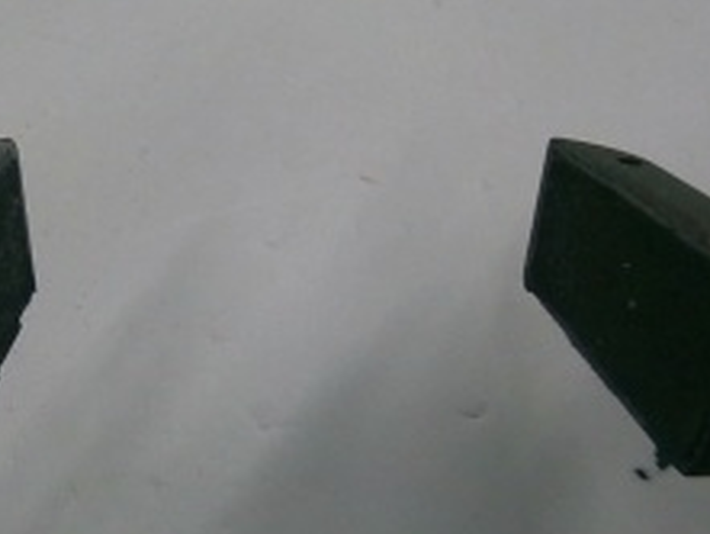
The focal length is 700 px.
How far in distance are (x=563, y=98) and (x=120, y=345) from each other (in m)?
0.107

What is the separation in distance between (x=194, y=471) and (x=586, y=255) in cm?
7.5

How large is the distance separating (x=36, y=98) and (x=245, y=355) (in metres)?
0.121

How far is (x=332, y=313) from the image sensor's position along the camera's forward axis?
13.6 cm

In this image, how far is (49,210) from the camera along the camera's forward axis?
170 millimetres

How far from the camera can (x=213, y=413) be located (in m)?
0.130

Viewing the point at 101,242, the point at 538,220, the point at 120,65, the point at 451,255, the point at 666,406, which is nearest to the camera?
the point at 666,406

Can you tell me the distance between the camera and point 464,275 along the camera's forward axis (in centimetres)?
13.5

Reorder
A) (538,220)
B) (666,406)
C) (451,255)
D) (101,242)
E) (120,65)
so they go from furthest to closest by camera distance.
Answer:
(120,65) → (101,242) → (451,255) → (538,220) → (666,406)

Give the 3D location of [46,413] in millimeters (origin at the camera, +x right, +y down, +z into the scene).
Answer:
(-64, 30, 138)

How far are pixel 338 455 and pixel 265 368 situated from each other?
0.022 metres

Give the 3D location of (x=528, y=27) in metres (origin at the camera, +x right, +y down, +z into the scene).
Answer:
(0.039, -0.055, 0.166)

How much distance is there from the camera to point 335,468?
0.394 ft

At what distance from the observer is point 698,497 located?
0.108 m

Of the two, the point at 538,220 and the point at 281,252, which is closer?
the point at 538,220

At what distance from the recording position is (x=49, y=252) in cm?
16.2

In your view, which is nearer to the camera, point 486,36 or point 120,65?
point 486,36

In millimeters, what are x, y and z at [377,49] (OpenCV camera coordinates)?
(5, -54, 174)

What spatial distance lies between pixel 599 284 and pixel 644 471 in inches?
1.27

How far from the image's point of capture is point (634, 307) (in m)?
0.091

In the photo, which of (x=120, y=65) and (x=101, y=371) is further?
(x=120, y=65)

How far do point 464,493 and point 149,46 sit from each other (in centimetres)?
15.3

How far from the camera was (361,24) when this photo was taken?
0.181 m
